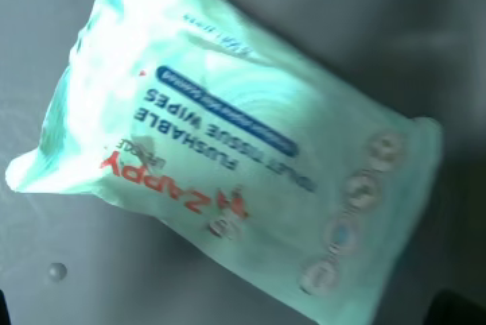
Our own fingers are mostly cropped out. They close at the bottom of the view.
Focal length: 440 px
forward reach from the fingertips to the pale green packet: 1.8 inches
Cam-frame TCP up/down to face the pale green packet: up
